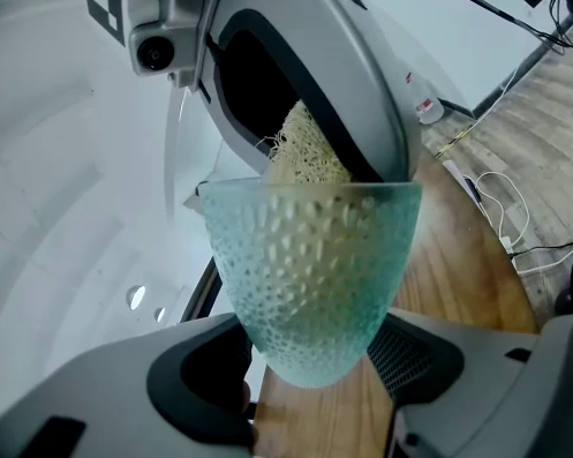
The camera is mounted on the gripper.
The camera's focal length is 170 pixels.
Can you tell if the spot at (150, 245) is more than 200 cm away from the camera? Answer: Yes.
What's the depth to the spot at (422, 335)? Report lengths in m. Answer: About 0.045 m.
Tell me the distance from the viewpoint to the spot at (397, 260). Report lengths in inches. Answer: About 2.0 in.
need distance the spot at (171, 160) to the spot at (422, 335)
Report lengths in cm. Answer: About 261.3 cm.
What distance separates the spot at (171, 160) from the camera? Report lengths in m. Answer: About 1.964 m.
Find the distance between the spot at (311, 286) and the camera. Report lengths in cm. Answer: About 4.9 cm.
